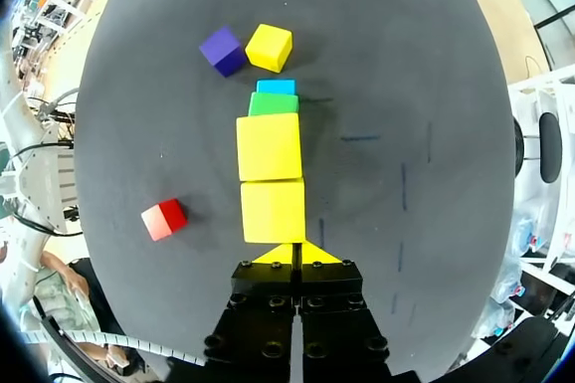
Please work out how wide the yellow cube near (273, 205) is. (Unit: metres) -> 0.029
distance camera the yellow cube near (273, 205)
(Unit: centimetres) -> 9.6
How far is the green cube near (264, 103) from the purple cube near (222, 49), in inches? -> 3.2
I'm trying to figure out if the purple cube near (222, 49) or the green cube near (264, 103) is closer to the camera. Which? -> green cube
